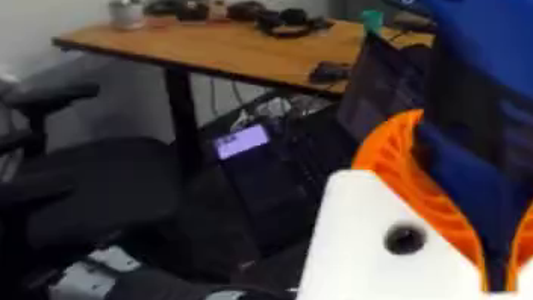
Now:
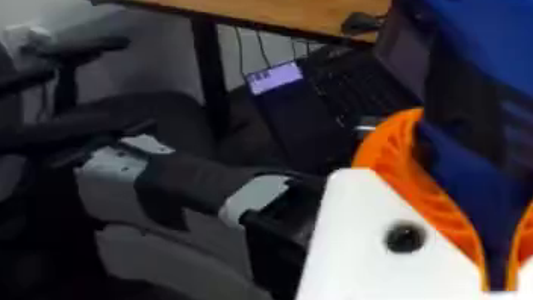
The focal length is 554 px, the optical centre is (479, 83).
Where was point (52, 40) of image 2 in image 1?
[21, 87]
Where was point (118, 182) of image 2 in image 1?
[89, 299]
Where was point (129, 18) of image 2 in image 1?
[100, 62]
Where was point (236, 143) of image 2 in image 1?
[208, 181]
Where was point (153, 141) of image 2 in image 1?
[121, 254]
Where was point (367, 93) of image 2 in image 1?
[329, 158]
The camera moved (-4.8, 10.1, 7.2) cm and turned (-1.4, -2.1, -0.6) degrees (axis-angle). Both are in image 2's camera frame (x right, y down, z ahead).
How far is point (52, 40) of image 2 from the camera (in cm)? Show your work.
Match in image 1: (21, 87)
Lens distortion: small
Corrected for the turn = (21, 87) rotated by (1.4, 2.1, 0.6) degrees = (54, 69)
Parallax in y = 69 - 40 = 29 px
Pixels from centre = 69 - 83 = -14 px
Depth = (focal length * move down - pixels from centre * move ahead) / parallax = (554 * 10.1 - (-14) * 7.2) / 29 = (5595.4 - (-100.8)) / 29 = 5696.2 / 29 = 196.4 cm
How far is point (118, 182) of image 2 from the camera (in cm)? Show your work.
Match in image 1: (89, 299)
Lens distortion: small
Corrected for the turn = (89, 299) rotated by (1.4, 2.1, 0.6) degrees = (120, 275)
Parallax in y = 275 - 182 = 93 px
Pixels from centre = 275 - 83 = 192 px
Depth = (focal length * move down - pixels from centre * move ahead) / parallax = (554 * 10.1 - 192 * 7.2) / 93 = (5595.4 - 1382.4) / 93 = 4213 / 93 = 45.3 cm
